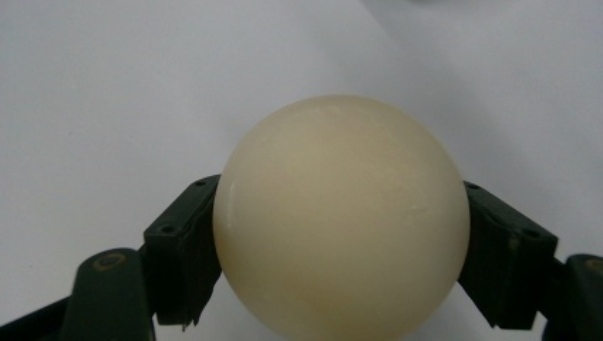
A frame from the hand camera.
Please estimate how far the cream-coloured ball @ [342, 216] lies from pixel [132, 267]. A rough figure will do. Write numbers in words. two inches
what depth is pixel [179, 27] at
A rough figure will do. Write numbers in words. six inches
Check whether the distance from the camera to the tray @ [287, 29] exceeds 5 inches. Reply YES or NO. not in view
